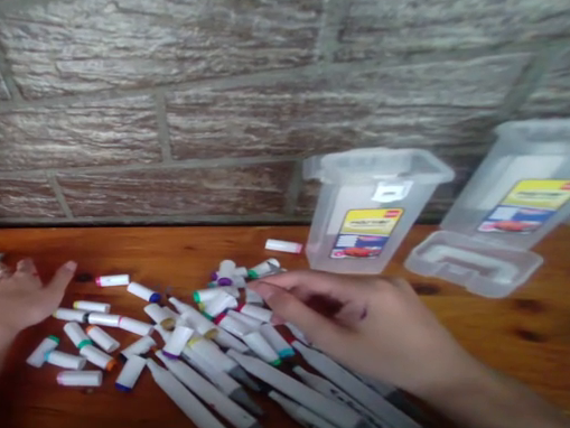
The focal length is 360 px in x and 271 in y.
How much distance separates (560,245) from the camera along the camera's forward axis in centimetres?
51.6

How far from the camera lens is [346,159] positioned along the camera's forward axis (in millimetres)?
386

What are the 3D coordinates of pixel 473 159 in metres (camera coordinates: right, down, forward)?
(0.171, -0.068, 0.493)

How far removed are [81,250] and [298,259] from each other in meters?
0.263

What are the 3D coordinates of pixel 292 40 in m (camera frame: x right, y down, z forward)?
(0.000, -0.196, 0.367)

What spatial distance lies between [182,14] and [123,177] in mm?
217

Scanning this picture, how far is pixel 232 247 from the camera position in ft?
1.474

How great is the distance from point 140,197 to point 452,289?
351 mm

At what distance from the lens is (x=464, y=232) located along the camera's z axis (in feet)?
1.558

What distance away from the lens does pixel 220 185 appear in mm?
465

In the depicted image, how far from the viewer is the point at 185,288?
0.369 m

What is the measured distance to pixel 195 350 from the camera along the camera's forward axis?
0.931 ft

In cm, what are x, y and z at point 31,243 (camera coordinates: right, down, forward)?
(-32.9, 4.5, 40.8)

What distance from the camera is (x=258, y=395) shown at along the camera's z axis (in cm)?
26.6

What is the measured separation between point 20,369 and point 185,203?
326 mm

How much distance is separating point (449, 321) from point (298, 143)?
26.0cm

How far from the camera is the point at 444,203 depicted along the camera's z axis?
51.9 centimetres

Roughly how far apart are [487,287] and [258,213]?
0.236 m
